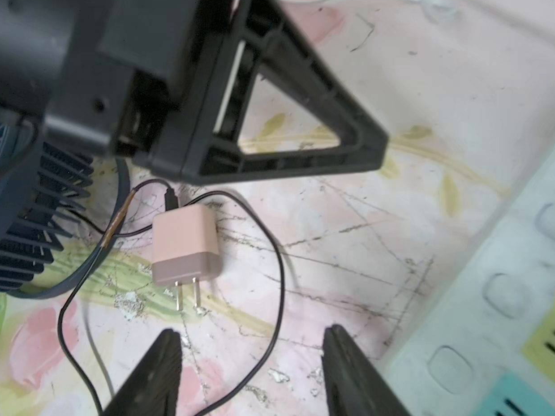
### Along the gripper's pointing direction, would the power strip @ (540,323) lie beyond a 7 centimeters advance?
no

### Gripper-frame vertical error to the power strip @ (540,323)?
down 3.4 centimeters

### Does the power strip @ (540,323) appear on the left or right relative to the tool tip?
right

